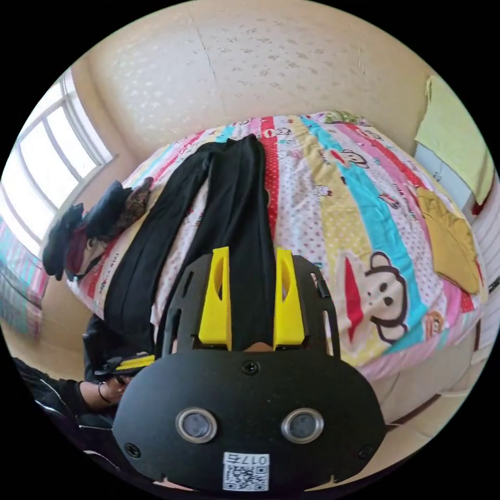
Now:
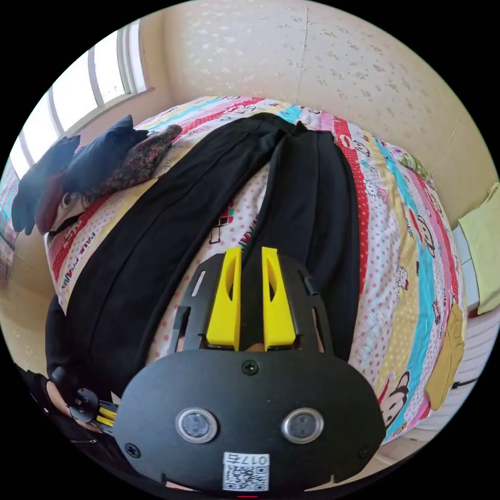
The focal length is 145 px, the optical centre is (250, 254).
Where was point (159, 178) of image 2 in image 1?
[150, 210]
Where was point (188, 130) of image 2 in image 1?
[158, 177]
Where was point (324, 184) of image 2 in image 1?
[242, 170]
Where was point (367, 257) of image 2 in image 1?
[278, 191]
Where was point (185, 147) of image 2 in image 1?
[159, 188]
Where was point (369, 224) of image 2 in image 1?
[279, 175]
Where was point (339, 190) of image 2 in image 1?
[251, 167]
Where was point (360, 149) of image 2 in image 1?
[281, 132]
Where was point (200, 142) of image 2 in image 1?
[167, 182]
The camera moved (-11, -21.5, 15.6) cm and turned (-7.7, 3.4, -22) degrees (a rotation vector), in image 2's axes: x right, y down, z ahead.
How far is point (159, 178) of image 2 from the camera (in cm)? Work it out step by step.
In image 1: (150, 210)
Lens distortion: too large to triangulate
Depth by eye ≈ 32.4 cm
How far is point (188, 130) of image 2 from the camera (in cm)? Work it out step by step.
In image 1: (158, 177)
Lens distortion: too large to triangulate
Depth by eye ≈ 45.4 cm
